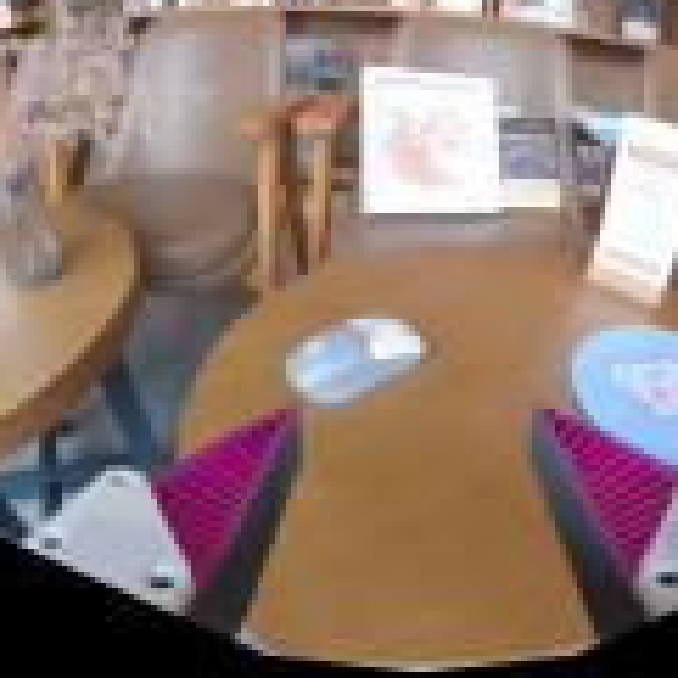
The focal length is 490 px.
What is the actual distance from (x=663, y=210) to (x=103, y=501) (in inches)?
22.92

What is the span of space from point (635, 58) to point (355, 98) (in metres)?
1.678

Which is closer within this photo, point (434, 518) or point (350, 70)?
point (434, 518)

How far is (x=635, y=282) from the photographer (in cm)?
52.3

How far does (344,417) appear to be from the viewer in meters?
0.402

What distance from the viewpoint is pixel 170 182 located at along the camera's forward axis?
1.070 meters

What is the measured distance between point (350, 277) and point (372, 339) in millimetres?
157

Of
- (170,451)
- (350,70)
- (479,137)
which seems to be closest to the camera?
(479,137)

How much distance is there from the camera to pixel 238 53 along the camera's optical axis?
104.0 cm

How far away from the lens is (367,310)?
0.518 m

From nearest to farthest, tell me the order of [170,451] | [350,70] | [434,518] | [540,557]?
[540,557], [434,518], [170,451], [350,70]

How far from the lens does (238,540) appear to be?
0.336 ft

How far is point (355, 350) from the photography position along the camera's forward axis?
41.6 cm

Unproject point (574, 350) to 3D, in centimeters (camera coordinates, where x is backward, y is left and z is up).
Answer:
(-45.5, -23.3, -1.9)

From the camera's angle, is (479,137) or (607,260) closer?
(607,260)

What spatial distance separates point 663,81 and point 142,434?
1361mm

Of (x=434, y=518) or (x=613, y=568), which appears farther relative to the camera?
(x=434, y=518)

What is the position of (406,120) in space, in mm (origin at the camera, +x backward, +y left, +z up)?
(-886, -125, 424)

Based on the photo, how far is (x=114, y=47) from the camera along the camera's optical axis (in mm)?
416

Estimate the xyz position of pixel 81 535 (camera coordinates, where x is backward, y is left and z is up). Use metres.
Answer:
(-0.087, 0.056, -0.045)

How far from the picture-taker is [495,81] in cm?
96.8

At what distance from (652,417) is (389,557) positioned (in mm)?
263

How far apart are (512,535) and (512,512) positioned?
2.0cm
